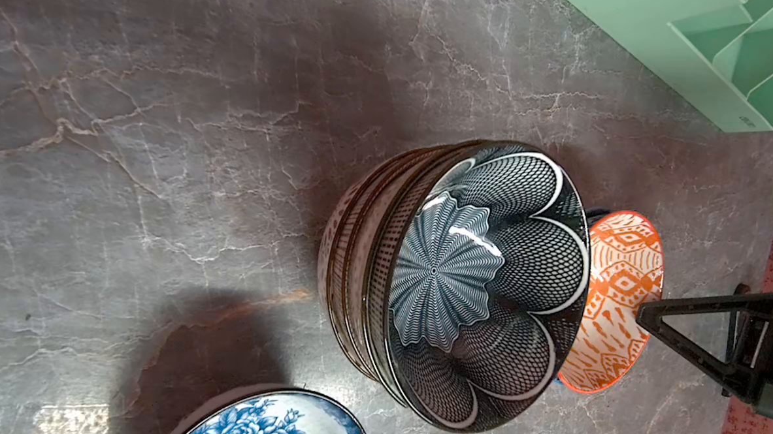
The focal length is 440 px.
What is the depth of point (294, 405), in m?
0.237
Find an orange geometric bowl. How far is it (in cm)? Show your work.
Location: (627, 249)
Edges: (597, 392), (636, 212)
Size in pixels = √((636 - 597)² + (392 - 212)²) = 184 px
True size ≈ 11.9 cm
Distance from the camera = focal length · true size / size in pixels = 440 · 11.9 / 184 = 28.5 cm
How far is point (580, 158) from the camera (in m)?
0.362
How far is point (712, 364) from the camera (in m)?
0.288
